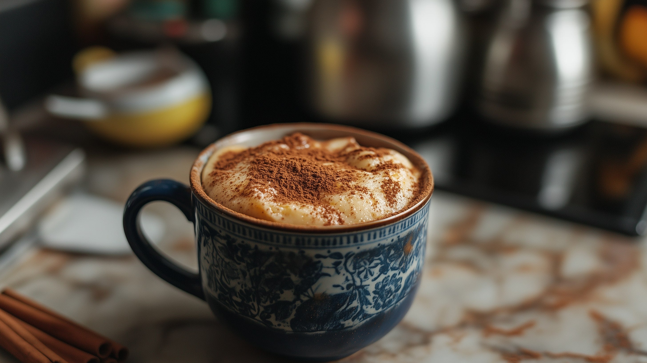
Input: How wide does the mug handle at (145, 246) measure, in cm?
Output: 2.8 cm
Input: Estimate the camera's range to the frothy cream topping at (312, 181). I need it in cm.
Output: 28.4 cm
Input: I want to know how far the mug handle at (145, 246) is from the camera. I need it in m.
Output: 0.301 m
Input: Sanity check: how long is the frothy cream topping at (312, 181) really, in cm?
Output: 8.4 cm
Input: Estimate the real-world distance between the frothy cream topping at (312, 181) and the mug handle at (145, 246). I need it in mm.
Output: 76 mm
